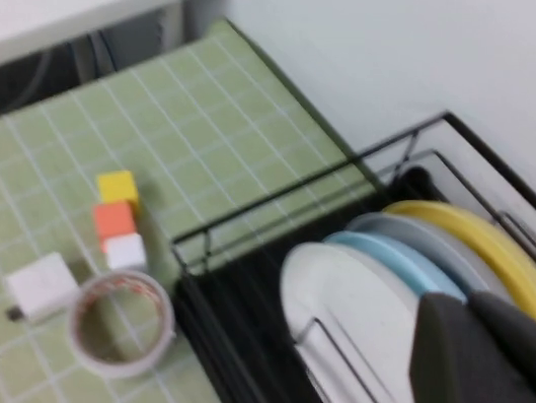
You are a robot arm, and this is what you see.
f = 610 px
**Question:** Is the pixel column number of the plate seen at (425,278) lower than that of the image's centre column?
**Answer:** No

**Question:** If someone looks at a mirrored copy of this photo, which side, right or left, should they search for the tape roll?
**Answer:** Right

